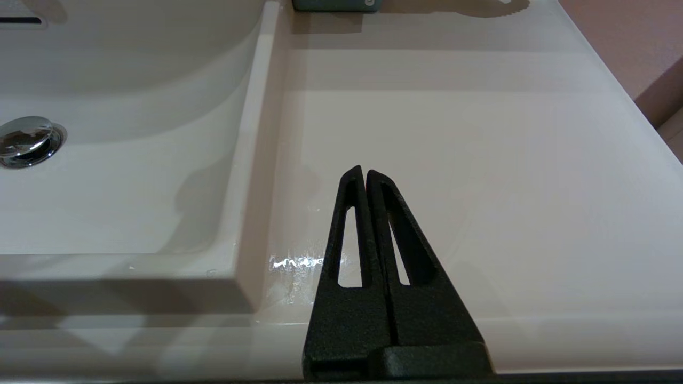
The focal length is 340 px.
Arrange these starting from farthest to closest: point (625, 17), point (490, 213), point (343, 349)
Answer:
point (625, 17)
point (490, 213)
point (343, 349)

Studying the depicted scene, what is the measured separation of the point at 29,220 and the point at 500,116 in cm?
47.3

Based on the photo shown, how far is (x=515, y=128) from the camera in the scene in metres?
0.329

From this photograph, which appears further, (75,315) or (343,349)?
(75,315)

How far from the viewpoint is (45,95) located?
1.413 ft

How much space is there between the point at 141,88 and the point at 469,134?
1.276ft

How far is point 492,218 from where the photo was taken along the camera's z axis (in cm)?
27.4

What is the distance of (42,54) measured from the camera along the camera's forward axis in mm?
408

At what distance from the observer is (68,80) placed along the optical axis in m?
0.422

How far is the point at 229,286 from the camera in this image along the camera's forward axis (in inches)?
8.02

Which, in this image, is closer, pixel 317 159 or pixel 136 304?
pixel 136 304

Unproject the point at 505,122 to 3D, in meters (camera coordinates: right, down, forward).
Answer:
(0.159, -0.070, 0.334)

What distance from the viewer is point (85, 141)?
397 millimetres

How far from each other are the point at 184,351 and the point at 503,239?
0.783 ft

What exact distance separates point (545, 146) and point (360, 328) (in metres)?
0.315

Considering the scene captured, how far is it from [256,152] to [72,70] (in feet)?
1.081

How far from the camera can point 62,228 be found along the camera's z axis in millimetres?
323

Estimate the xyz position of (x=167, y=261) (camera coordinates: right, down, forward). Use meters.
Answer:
(-0.101, 0.039, 0.198)

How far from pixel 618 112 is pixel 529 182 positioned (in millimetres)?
148

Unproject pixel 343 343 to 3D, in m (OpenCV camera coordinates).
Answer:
(0.000, 0.030, 0.069)

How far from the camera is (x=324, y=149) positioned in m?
0.316

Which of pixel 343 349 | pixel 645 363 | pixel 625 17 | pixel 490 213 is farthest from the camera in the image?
pixel 625 17

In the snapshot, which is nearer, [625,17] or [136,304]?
[136,304]
